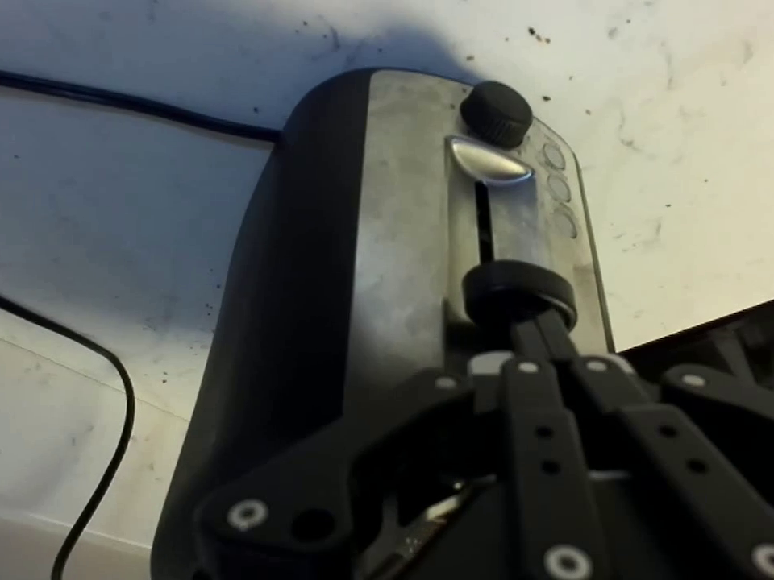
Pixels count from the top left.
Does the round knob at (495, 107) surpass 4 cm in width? no
